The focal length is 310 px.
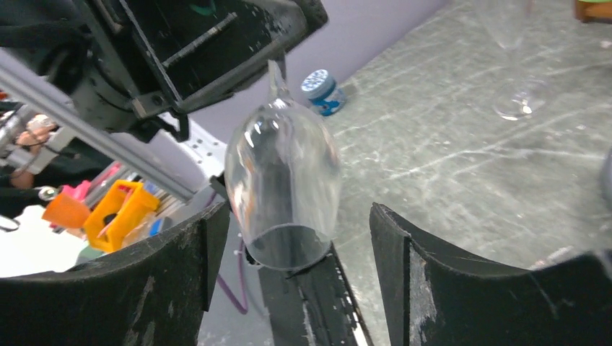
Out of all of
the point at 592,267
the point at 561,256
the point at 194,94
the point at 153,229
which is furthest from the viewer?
the point at 153,229

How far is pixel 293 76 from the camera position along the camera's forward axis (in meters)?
0.672

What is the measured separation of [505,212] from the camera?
1.114ft

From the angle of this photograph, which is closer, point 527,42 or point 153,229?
point 527,42

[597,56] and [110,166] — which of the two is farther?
[110,166]

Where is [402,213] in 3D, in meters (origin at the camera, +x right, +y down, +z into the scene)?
(0.119, 0.055, 0.411)

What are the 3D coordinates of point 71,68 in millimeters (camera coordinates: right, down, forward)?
(-171, -73, 221)

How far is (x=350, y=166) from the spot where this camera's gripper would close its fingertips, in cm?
37.5

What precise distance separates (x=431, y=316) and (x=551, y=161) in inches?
14.24

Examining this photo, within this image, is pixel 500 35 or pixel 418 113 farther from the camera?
pixel 418 113

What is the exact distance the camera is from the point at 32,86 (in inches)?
21.15

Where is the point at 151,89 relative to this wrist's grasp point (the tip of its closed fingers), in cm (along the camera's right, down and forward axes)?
(-8.1, -6.3, 2.0)

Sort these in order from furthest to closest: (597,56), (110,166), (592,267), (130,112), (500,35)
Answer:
(110,166)
(597,56)
(500,35)
(130,112)
(592,267)

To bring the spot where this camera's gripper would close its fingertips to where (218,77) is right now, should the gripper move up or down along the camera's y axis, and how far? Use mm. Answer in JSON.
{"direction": "up", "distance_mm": 67}

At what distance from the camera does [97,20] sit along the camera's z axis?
0.513 ft

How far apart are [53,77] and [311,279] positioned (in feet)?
1.146

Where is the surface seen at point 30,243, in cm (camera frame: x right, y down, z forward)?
(-229.3, 58.6, 252.6)

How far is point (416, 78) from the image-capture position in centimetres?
55.3

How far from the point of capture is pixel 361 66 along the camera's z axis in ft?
2.277

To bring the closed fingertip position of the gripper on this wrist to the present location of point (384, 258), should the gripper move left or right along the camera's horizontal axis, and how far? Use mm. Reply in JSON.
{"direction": "right", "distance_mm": 33}

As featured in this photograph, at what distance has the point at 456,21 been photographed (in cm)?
58.2

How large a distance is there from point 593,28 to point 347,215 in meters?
0.411

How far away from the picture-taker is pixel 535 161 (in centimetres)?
35.3

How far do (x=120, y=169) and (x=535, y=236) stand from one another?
127.6 cm

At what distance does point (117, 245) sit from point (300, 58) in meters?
0.616

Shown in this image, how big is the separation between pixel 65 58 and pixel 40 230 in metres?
3.311

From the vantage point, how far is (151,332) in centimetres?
7.7
